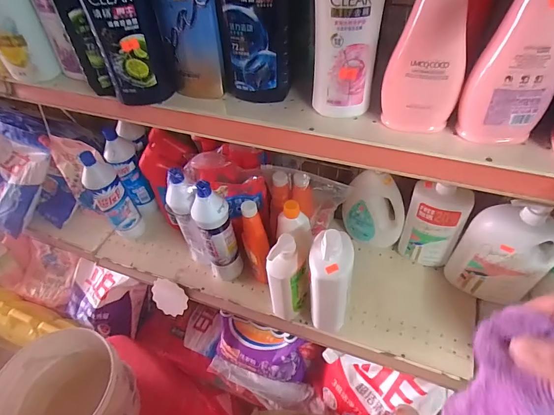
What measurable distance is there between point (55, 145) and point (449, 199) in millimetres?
887

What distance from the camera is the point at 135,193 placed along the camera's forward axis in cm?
89.3

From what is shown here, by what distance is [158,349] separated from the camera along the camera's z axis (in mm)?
1114

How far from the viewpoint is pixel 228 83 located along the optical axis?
1.696ft

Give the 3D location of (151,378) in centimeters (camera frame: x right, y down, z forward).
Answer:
(-27.7, 37.8, 79.0)

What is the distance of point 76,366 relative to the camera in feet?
2.47

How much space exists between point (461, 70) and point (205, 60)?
32.3 cm

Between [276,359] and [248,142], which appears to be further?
[276,359]

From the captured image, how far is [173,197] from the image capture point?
710 mm

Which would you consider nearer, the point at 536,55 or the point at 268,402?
the point at 536,55

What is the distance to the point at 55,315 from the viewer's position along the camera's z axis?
1201 millimetres

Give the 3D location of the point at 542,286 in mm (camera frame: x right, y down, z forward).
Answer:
(497, 148, 670)

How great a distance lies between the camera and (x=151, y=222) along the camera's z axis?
92.0 cm

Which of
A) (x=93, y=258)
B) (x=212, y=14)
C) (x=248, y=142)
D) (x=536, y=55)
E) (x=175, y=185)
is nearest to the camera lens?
(x=536, y=55)

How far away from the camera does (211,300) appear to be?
81.4cm

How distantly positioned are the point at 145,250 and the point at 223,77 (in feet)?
1.83

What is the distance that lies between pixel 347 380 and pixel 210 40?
0.81 meters

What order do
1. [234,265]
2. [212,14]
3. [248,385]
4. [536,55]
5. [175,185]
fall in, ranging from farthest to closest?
[248,385] → [234,265] → [175,185] → [212,14] → [536,55]

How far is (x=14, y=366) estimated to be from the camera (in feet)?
2.14

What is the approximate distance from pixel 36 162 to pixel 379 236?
2.870ft

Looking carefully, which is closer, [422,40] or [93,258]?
[422,40]

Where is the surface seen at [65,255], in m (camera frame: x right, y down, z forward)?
(-0.705, 0.162, 1.192)

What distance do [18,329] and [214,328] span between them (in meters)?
0.62
